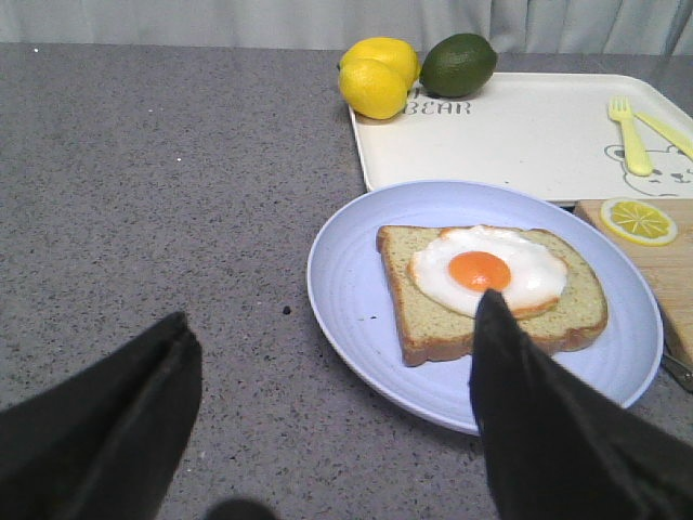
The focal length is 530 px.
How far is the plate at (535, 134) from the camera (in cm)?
57.1
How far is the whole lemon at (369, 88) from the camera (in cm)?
55.4
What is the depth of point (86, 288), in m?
0.366
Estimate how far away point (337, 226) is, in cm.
39.1
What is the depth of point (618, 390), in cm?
30.5
